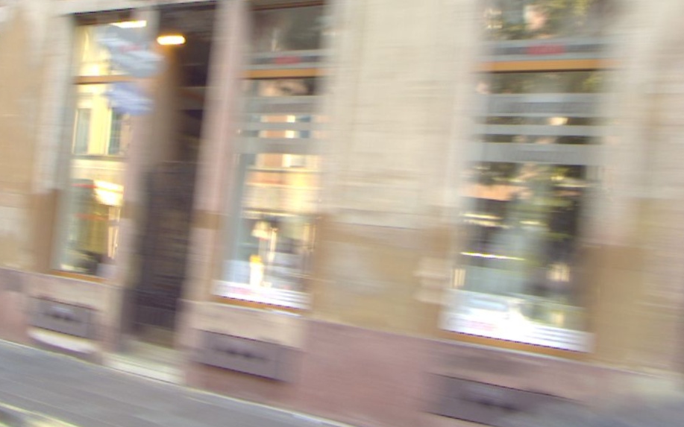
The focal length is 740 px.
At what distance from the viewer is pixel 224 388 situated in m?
6.97

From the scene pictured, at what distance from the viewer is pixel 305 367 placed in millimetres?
6606

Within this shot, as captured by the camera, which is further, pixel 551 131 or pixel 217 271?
pixel 217 271

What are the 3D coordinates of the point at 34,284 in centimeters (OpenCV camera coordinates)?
(-360, 79, 837)

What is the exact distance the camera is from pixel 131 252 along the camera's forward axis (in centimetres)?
791

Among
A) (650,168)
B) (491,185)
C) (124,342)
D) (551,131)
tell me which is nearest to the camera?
(650,168)

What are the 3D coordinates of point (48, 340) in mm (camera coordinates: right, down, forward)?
(-3378, 1399, 8164)

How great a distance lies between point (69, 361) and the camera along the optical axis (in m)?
7.83

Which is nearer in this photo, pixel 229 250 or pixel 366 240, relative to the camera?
pixel 366 240

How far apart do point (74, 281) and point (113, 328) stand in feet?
2.78

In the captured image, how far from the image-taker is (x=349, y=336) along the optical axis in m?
6.45

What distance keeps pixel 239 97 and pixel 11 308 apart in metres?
3.76

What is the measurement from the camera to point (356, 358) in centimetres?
640

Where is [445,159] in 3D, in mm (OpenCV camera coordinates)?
(857, -426, 6301)

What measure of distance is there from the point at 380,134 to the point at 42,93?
4.45m

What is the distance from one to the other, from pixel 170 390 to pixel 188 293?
1.86m

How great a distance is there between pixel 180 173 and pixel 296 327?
2.69 metres

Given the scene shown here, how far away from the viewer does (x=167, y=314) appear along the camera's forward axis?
850cm

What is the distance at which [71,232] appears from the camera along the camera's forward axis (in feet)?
28.9

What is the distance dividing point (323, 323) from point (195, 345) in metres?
1.49

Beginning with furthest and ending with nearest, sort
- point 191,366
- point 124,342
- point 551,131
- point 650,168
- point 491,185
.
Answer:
1. point 491,185
2. point 124,342
3. point 191,366
4. point 551,131
5. point 650,168

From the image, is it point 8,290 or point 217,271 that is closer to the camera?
point 217,271

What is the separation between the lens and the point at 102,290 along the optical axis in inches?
309
